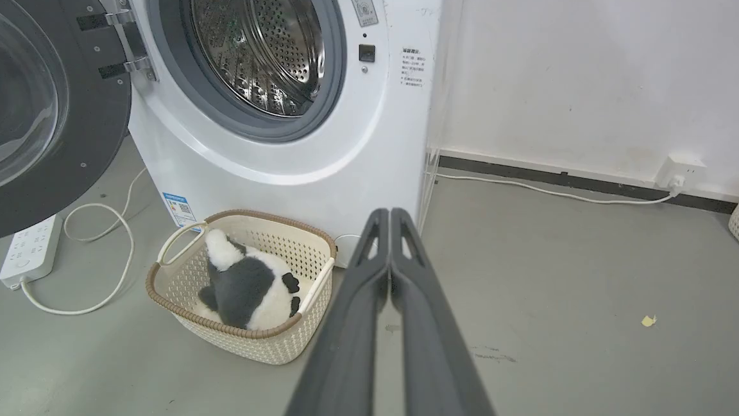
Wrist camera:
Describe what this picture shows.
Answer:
A gripper points toward a white front-loading washing machine with its door open, with a cream basket holding a black, grey and white plush toy on the grey floor in front of it.
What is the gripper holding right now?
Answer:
Nothing.
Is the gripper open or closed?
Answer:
It looks closed.
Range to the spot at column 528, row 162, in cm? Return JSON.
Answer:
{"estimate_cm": 95.7}
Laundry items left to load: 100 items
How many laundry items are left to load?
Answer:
There are 100 items left to load.
